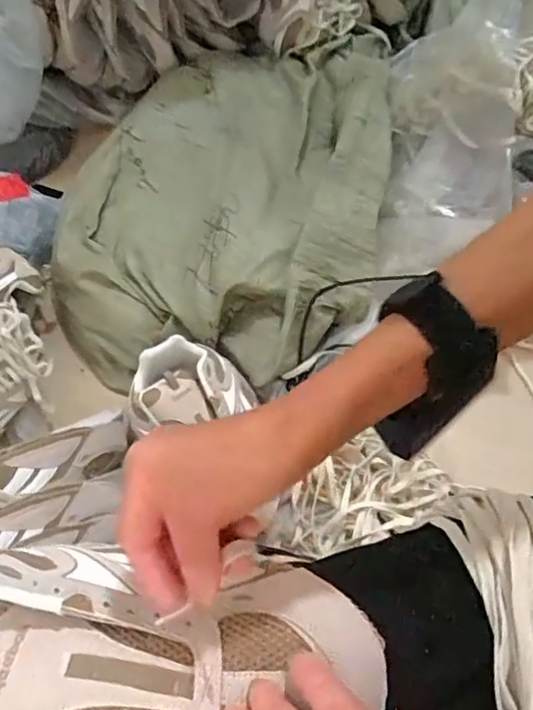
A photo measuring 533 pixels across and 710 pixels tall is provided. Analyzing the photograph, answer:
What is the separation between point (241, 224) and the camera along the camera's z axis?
31.04 inches

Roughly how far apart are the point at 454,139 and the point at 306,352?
376mm

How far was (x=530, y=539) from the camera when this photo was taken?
312mm

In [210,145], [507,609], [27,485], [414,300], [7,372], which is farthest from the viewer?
[210,145]

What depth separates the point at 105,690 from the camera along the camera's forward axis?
0.864 feet

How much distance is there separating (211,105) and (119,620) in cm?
81.9

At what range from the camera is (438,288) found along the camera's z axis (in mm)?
257

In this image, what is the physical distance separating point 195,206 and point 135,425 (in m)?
0.347

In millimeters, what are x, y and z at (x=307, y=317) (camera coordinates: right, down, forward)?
(52, -49, 752)

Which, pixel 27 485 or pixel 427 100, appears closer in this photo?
pixel 27 485

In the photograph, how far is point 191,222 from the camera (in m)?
0.839

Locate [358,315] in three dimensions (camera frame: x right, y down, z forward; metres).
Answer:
(0.115, -0.050, 0.729)

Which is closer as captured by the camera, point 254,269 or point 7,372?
point 7,372

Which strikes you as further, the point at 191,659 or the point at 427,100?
the point at 427,100

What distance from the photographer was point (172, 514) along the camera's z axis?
0.254 meters

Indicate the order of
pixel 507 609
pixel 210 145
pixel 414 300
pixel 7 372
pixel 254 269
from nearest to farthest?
pixel 414 300
pixel 507 609
pixel 7 372
pixel 254 269
pixel 210 145

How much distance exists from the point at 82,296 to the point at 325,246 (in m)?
0.342

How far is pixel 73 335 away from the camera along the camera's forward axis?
31.83 inches

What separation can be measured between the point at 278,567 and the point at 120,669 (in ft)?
0.323

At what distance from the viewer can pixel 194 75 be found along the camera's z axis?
938 mm

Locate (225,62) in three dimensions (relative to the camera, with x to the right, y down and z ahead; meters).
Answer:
(-0.072, -0.503, 0.982)

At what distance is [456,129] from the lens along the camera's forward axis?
83.1 cm

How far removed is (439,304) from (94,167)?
751mm
